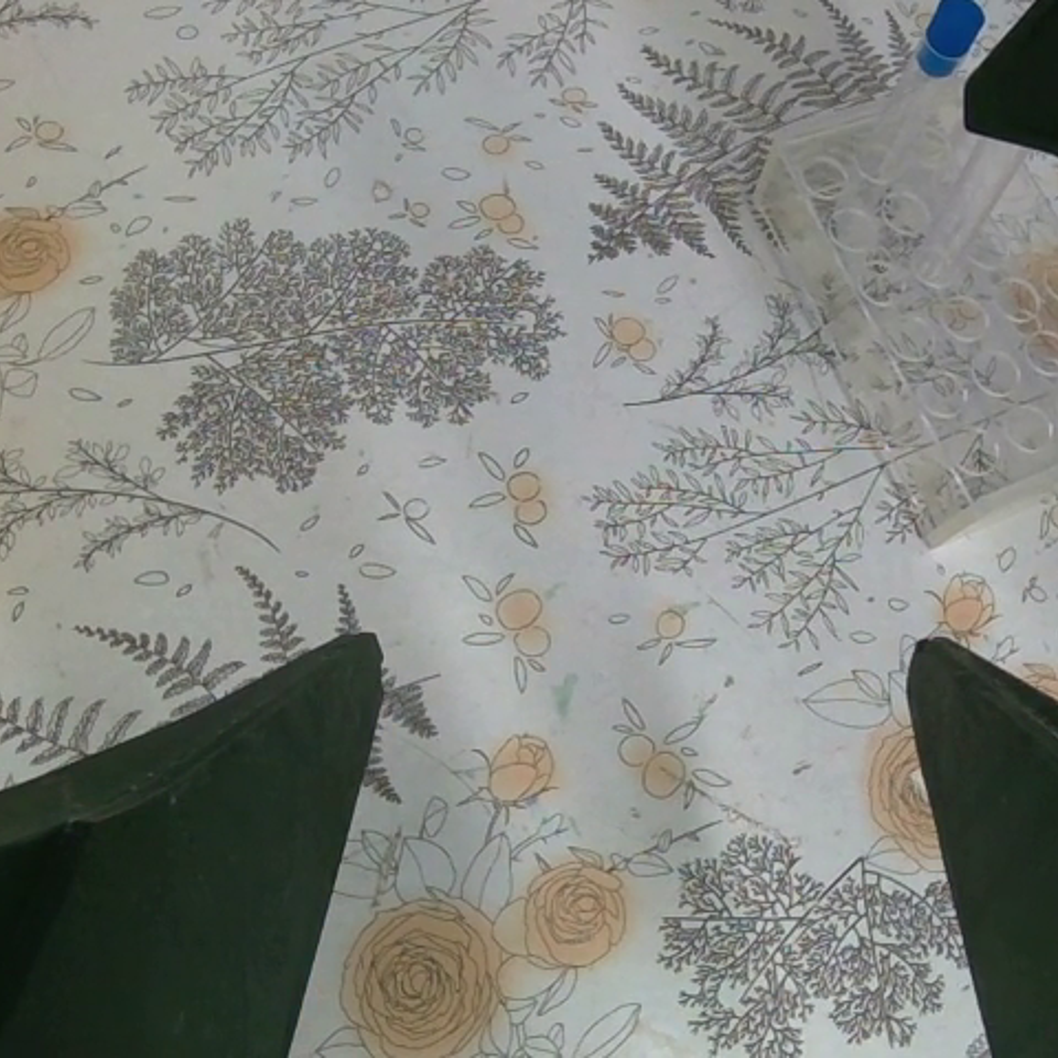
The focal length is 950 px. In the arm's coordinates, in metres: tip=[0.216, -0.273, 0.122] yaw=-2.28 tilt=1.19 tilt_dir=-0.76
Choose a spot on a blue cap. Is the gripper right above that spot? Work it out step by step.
Blue cap: pixel (940, 49)
Spot straight below the gripper: (591, 737)
Gap right in the picture ≈ 0.080 m
Gap up in the picture ≈ 0.170 m
Picture right, in the arm's axes = (cos(yaw), sin(yaw)) = (cos(-2.28), sin(-2.28)) = (-0.651, -0.759)
Picture up, in the arm's axes = (-sin(yaw), cos(yaw)) = (0.759, -0.651)
Move = gap right · picture right + gap up · picture up = 0.080 · (-0.651, -0.759) + 0.170 · (0.759, -0.651) = (0.077, -0.171) m
Goal = tip + move = (0.216, -0.273) + (0.077, -0.171) = (0.293, -0.444) m
Distance to move = √(0.077² + (-0.171)²) = 0.188 m
Lined up (within 0.02 m)? 0.188 ≥ 0.02, so no
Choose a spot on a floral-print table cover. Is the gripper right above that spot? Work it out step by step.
Floral-print table cover: pixel (380, 358)
Spot straight below the gripper: (591, 737)
Gap right in the picture ≈ -0.067 m
Gap up in the picture ≈ 0.110 m
Picture right, in the arm's axes = (cos(yaw), sin(yaw)) = (cos(-2.28), sin(-2.28)) = (-0.651, -0.759)
Picture up, in the arm's axes = (-sin(yaw), cos(yaw)) = (0.759, -0.651)
Move = gap right · picture right + gap up · picture up = -0.067 · (-0.651, -0.759) + 0.110 · (0.759, -0.651) = (0.127, -0.021) m
Goal = tip + move = (0.216, -0.273) + (0.127, -0.021) = (0.343, -0.294) m
Distance to move = √(0.127² + (-0.021)²) = 0.129 m
Lined up (within 0.02 m)? 0.129 ≥ 0.02, so no
